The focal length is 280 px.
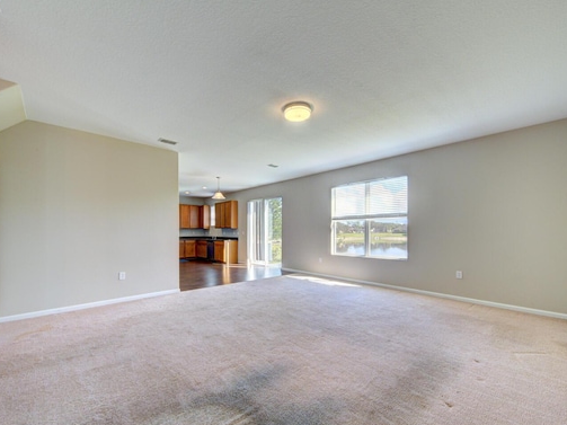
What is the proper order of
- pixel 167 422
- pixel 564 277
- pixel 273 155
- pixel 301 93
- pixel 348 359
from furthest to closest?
pixel 273 155 → pixel 564 277 → pixel 301 93 → pixel 348 359 → pixel 167 422

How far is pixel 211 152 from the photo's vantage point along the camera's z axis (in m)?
4.98

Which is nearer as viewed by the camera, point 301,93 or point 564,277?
point 301,93

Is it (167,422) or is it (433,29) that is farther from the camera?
(433,29)

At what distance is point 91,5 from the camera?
5.70 ft

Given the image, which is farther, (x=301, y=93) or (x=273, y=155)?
(x=273, y=155)

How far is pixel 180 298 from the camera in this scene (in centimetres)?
448

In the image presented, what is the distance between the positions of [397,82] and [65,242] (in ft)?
14.8

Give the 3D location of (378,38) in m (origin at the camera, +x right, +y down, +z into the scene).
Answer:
(0.67, -1.23, 2.09)

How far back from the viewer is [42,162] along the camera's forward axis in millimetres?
3625

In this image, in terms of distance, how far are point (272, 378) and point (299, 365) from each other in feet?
0.97

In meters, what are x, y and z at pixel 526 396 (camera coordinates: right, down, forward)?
(1.65, 1.26, 1.93)

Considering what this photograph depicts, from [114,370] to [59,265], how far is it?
91.4 inches

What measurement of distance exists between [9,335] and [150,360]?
1.84 metres

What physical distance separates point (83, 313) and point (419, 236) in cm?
528

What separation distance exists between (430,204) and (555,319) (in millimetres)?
2145

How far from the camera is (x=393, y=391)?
1948mm

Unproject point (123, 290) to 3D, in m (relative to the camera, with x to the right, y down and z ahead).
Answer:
(-2.51, 1.22, 4.26)

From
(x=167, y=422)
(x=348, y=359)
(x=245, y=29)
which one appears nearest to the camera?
(x=167, y=422)

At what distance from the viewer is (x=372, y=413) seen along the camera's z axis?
5.63ft

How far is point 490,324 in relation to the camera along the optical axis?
3.37 meters

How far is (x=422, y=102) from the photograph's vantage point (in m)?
3.13

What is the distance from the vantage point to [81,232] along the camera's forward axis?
3912 mm
